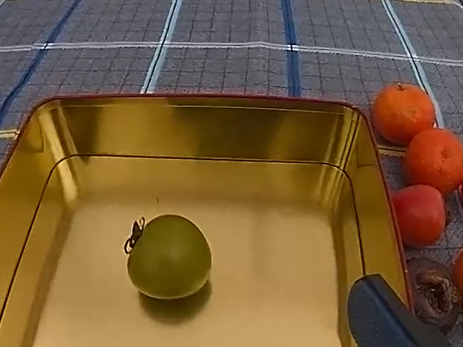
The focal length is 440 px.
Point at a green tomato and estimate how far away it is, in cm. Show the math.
Position in the image: (169, 256)
Opposite edges: (163, 214), (173, 300)
Size in pixels = √((173 - 163)² + (300 - 214)²) = 87 px
Actual size ≈ 3.8 cm
Distance = focal length · actual size / size in pixels = 440 · 3.8 / 87 = 19.2 cm
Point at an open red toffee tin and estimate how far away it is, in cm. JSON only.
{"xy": [371, 161], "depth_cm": 18.3}
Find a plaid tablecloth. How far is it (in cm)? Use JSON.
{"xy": [171, 27], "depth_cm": 35.9}
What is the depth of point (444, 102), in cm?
26.9
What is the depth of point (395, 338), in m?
0.079
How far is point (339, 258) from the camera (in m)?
0.200
